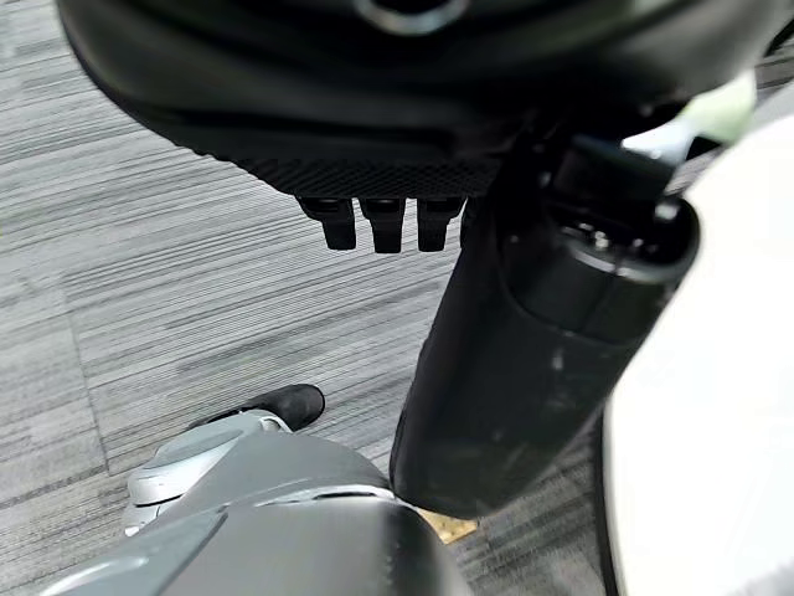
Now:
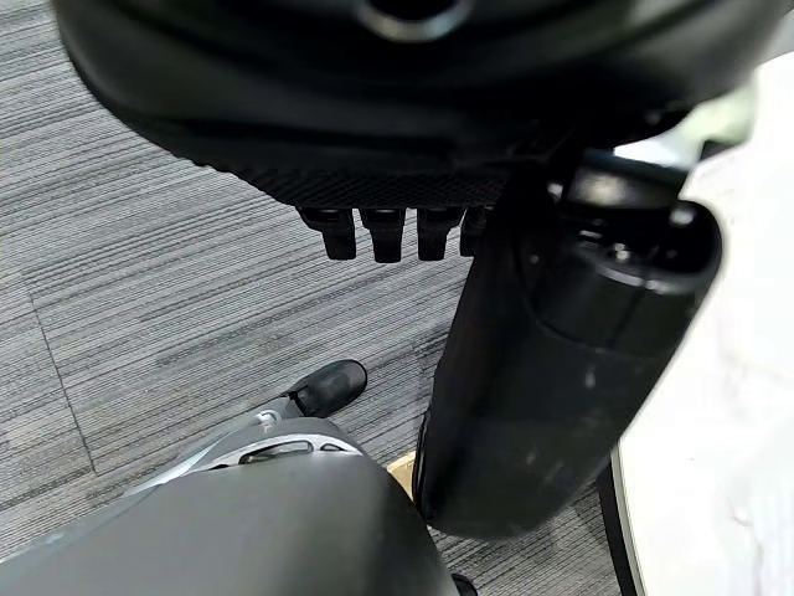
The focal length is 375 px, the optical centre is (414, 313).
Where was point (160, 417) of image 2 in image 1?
[175, 422]
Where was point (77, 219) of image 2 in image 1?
[118, 228]
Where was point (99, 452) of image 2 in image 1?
[115, 452]
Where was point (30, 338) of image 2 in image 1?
[61, 338]
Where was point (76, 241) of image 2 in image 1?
[115, 249]
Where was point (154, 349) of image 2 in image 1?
[176, 356]
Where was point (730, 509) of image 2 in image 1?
[735, 553]
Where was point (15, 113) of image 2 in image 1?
[71, 127]
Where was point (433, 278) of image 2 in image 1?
hidden
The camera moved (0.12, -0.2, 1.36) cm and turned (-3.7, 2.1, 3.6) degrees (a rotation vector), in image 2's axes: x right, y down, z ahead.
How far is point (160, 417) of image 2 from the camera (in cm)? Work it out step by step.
Match in image 1: (175, 422)
Lens distortion: small
Without the rotation = (175, 422) rotated by (3.7, -2.1, -3.6) degrees = (166, 414)
Parallax in x = 166 - 160 = 6 px, too small to triangulate
Depth ~ 55.4 cm
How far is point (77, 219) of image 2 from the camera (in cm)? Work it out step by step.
Match in image 1: (118, 228)
Lens distortion: small
Without the rotation = (118, 228) rotated by (3.7, -2.1, -3.6) degrees = (84, 219)
Parallax in x = 84 - 77 = 7 px, too small to triangulate
Depth ~ 58.3 cm
